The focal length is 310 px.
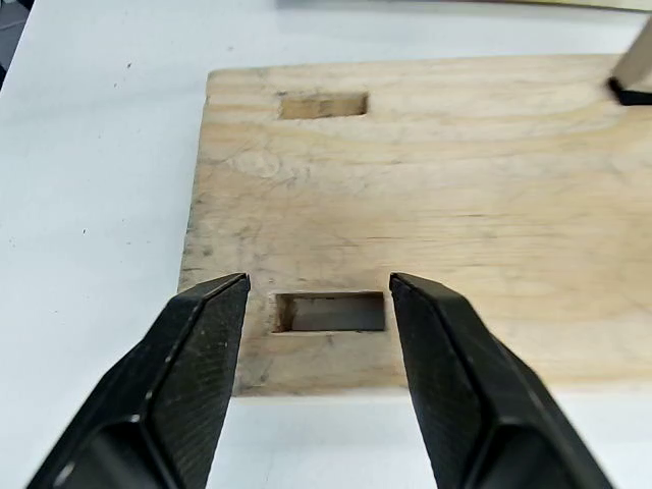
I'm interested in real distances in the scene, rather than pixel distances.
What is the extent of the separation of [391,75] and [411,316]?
110 mm

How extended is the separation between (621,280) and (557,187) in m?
0.037

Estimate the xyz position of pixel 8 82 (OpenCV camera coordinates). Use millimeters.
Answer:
(-211, -122, 200)

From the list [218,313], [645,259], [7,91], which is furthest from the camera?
[7,91]

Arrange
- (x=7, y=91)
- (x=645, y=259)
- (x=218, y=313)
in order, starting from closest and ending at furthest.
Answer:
1. (x=218, y=313)
2. (x=645, y=259)
3. (x=7, y=91)

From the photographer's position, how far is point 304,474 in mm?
108

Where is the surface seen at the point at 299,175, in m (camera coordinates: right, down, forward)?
(-0.009, -0.034, 0.121)

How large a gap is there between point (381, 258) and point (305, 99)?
8.0 cm

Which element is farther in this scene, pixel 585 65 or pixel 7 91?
pixel 7 91

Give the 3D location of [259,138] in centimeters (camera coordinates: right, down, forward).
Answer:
(-2.6, -5.2, 12.8)

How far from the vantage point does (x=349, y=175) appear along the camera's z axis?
0.120m

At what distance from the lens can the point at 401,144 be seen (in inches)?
4.81

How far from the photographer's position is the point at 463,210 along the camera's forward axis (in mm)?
113

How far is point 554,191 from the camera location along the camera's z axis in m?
0.112

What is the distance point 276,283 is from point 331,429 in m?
0.057

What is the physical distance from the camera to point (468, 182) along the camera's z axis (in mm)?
116

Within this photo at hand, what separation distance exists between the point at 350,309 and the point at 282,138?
7.5 cm

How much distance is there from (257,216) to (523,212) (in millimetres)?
96

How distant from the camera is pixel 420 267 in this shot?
107 mm

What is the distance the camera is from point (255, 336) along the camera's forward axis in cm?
10.2

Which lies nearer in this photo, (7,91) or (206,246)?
(206,246)

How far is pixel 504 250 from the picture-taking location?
106 millimetres
